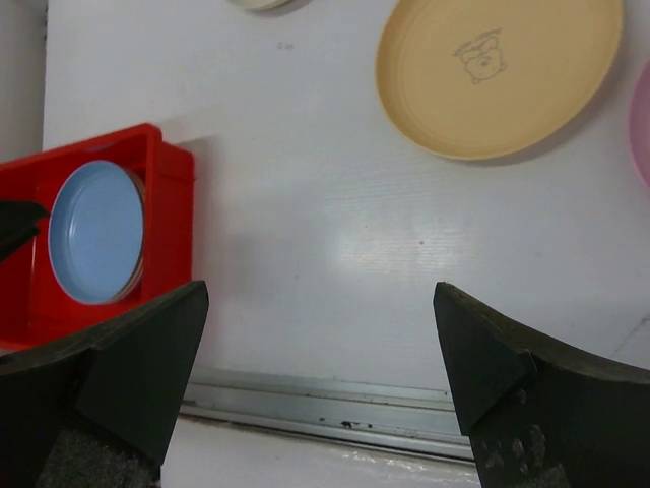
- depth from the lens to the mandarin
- The camera can't see the mandarin from here.
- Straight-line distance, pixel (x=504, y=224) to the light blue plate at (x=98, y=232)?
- 21.5 inches
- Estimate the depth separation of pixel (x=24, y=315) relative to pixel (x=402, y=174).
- Pixel (x=24, y=315) sits 11.9 inches further back.
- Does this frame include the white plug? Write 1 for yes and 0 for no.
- 0
